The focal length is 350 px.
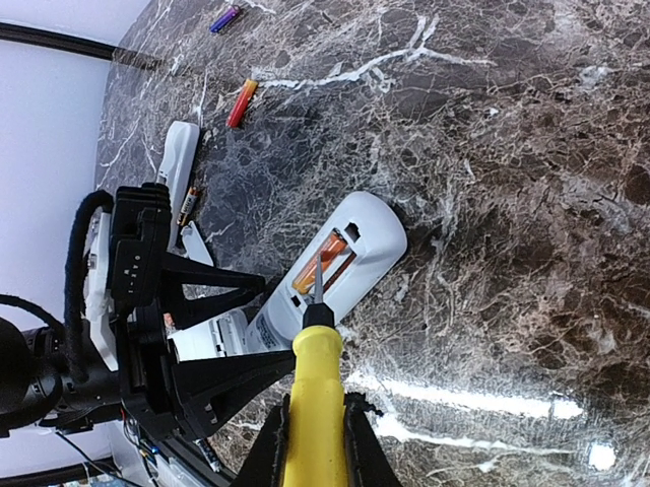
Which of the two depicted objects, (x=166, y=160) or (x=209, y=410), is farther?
(x=166, y=160)

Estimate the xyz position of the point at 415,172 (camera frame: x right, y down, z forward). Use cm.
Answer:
(5.3, -3.7, 17.5)

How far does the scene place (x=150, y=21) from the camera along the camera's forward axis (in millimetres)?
477

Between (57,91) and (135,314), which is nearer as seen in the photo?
(135,314)

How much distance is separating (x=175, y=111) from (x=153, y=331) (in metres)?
0.29

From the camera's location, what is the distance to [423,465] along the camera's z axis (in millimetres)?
165

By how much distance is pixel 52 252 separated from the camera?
0.59 m

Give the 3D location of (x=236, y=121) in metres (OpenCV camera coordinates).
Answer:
(-0.066, -0.102, 0.273)

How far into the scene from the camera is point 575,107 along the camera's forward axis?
0.12 m

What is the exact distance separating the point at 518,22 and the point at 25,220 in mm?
826

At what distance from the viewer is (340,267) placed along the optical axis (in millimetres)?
184

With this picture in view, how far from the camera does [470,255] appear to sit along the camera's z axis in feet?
0.51

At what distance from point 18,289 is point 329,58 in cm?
73.9

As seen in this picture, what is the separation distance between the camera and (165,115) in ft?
1.27

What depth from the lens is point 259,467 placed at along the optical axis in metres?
0.06

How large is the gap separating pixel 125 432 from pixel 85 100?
71.0cm

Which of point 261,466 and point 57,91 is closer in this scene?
point 261,466

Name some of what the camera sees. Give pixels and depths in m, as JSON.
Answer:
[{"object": "screwdriver", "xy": [317, 396], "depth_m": 0.096}]
